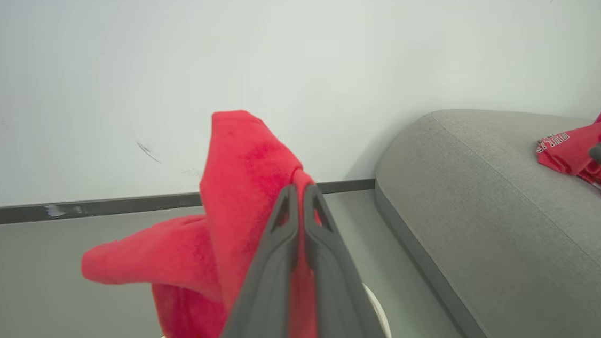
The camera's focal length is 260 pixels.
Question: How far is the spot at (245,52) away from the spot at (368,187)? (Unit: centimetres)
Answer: My estimate is 55 centimetres.

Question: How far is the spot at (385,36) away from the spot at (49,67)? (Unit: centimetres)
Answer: My estimate is 53 centimetres.

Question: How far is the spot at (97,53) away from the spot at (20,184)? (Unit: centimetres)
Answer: My estimate is 31 centimetres.

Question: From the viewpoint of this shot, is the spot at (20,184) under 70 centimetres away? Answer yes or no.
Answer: Yes.

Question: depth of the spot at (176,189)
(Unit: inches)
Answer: Roughly 23 inches.

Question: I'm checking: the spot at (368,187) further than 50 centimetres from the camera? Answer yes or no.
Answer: Yes.

